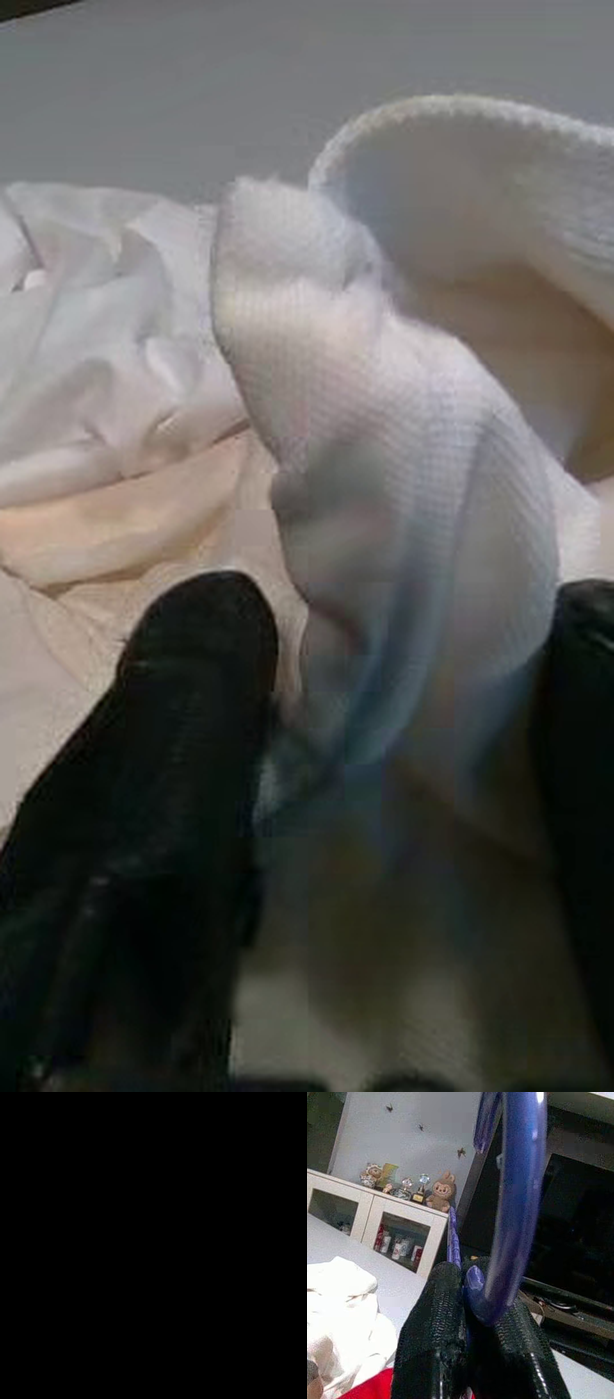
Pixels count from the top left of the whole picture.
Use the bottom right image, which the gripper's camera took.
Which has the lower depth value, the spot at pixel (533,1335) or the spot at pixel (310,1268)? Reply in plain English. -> Of the spot at pixel (310,1268) and the spot at pixel (533,1335), the one nearer the lens is the spot at pixel (533,1335).
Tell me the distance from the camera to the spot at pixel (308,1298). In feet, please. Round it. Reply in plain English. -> From the lens, the spot at pixel (308,1298) is about 1 ft away.
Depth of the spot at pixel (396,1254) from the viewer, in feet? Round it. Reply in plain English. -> In camera coordinates, the spot at pixel (396,1254) has a depth of 4 ft.
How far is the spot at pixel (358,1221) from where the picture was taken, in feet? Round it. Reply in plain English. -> The estimated depth of the spot at pixel (358,1221) from the camera is 4 ft.
